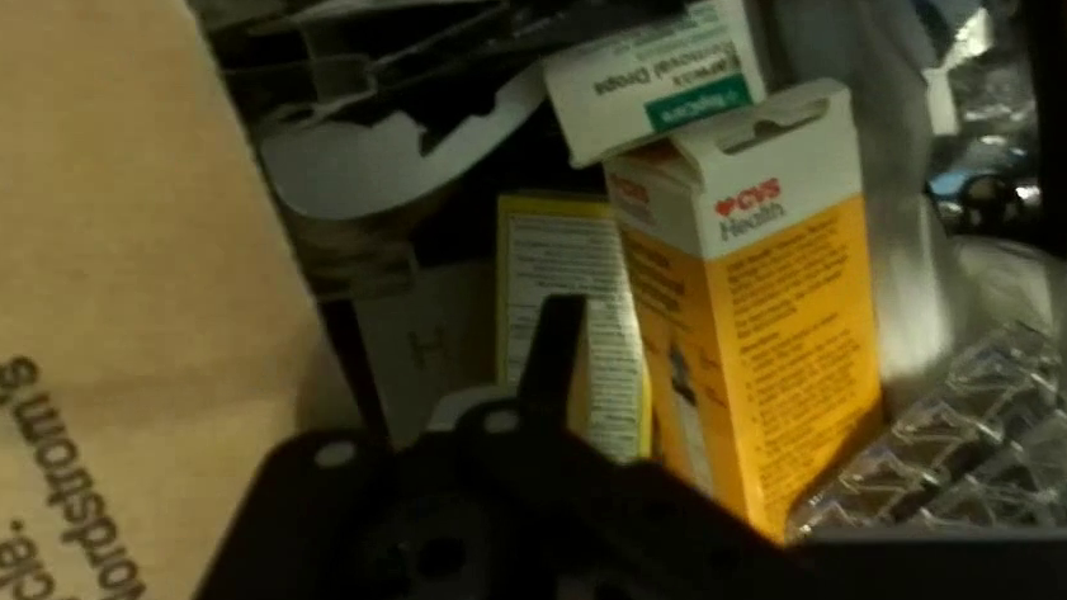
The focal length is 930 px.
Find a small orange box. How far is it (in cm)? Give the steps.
Position in the image: (794, 354)
Edge pixels: (643, 342), (871, 297)
Apparent size = sqrt((871 - 643)^2 + (342 - 297)^2) = 232 px
True size: about 5.9 cm
Distance from the camera = focal length * true size / apparent size = 930 * 5.9 / 232 = 23.7 cm
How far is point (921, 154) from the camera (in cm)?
22.3
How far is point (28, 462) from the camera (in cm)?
11.0
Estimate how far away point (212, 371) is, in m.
0.115
